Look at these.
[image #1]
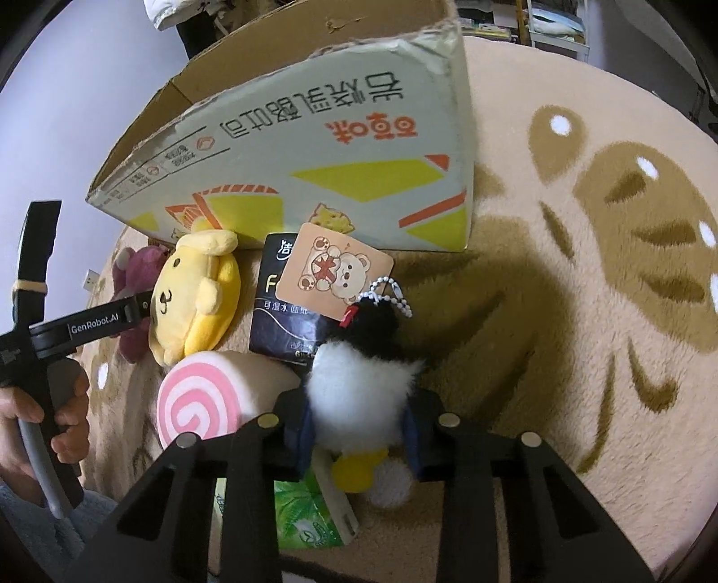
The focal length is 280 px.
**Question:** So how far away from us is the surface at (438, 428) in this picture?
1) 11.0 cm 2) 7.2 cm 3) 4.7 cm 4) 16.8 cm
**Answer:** 2)

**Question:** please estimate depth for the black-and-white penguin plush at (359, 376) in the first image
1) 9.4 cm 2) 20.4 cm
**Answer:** 1)

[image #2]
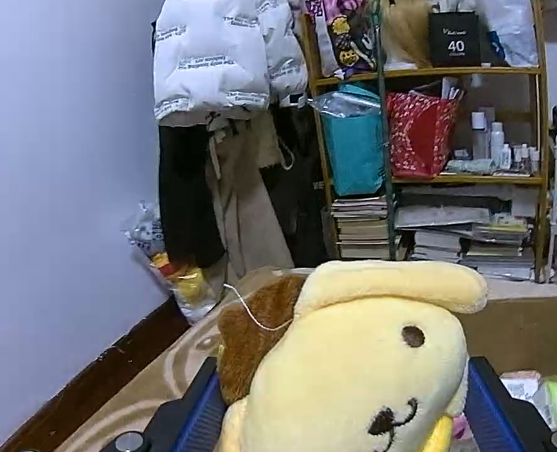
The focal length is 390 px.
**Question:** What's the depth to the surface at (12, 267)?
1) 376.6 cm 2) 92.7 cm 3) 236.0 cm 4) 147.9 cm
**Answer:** 2)

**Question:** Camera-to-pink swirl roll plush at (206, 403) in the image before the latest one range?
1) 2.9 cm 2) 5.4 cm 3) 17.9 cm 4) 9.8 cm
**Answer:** 4)

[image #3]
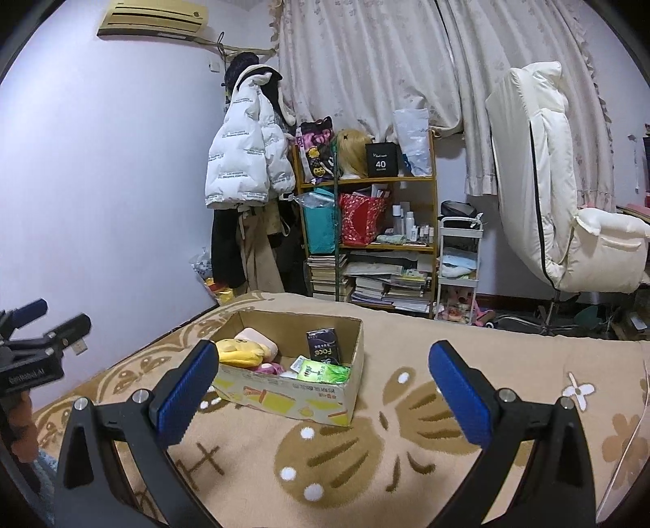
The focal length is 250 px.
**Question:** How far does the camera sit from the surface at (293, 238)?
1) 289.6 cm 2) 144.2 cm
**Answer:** 2)

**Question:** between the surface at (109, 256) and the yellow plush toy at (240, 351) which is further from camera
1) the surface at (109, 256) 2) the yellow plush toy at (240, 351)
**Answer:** 1)

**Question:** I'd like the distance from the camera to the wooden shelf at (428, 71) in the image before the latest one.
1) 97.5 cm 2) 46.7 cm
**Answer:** 1)

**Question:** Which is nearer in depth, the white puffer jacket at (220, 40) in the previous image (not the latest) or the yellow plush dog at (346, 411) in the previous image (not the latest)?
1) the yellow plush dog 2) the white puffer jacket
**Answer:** 1)

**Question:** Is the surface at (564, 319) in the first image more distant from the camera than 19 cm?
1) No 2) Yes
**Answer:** 1)

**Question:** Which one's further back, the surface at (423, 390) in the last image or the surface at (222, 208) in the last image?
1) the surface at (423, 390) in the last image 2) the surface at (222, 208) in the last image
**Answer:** 2)

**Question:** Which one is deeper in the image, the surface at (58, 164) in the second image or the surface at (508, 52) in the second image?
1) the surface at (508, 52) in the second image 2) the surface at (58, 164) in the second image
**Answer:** 2)

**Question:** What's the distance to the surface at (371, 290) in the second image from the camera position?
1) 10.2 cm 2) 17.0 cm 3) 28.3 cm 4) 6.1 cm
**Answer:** 1)

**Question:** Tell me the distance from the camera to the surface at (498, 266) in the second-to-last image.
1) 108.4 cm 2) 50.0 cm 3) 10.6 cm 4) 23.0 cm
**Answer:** 1)

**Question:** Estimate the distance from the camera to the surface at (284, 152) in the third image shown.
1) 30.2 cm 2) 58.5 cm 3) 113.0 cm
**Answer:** 3)

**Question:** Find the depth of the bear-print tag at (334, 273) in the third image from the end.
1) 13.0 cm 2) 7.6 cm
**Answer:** 1)

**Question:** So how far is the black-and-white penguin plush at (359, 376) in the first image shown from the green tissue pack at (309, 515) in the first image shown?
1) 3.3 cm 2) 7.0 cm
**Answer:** 2)

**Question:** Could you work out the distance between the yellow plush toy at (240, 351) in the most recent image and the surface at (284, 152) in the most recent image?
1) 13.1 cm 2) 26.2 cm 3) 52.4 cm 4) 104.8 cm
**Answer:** 4)

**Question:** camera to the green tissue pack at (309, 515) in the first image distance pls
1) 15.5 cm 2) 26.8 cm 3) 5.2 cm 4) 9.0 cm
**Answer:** 4)

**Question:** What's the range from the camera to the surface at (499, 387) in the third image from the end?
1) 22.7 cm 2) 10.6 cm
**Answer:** 2)

